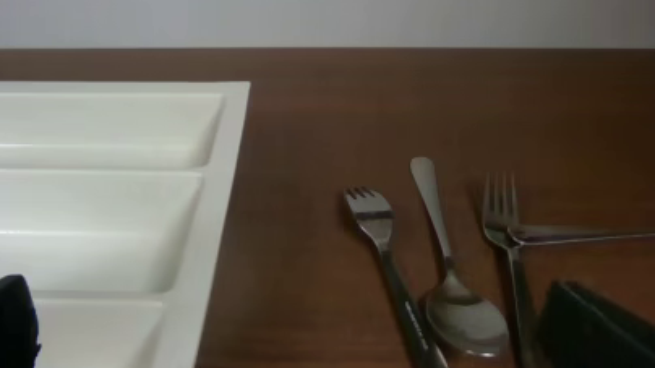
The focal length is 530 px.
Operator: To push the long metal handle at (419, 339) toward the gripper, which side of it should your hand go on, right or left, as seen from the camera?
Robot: Right.
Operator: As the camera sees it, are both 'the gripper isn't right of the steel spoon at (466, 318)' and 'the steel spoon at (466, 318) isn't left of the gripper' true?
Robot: Yes.
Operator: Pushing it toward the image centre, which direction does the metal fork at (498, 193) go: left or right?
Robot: Left.
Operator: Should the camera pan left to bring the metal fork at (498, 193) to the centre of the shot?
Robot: No.
